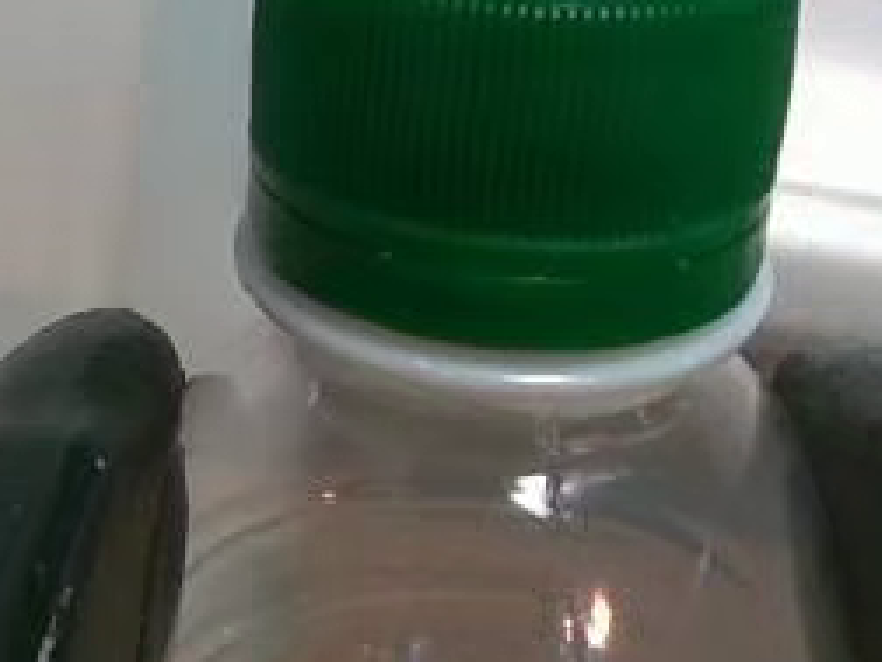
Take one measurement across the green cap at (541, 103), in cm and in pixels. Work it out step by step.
Actual size ≈ 2.9 cm
Edges: (253, 75), (782, 128)
Size in the image = √((782 − 253)² + (128 − 75)²) = 532 px
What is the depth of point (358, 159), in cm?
7.3
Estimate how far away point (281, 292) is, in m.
0.082
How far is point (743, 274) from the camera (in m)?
0.080
